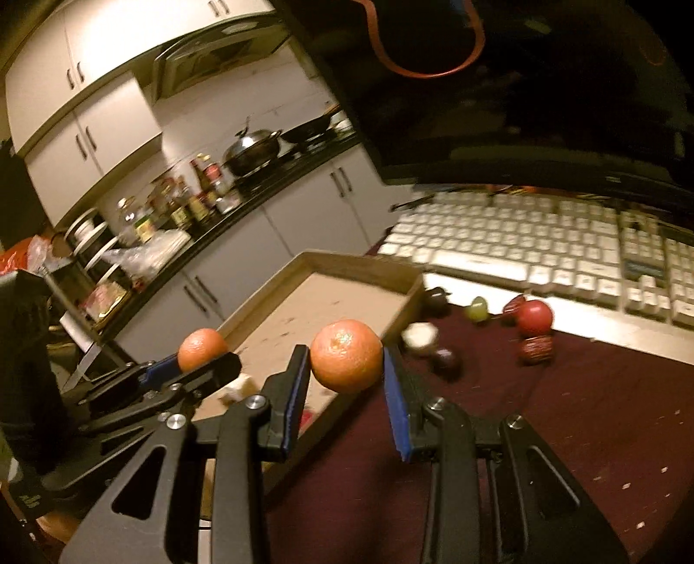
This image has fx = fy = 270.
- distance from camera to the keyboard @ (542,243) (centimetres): 20.4
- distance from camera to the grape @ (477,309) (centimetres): 20.8
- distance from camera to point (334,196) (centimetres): 112.0
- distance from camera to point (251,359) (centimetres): 29.7
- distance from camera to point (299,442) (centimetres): 16.7
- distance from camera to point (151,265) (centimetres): 74.5
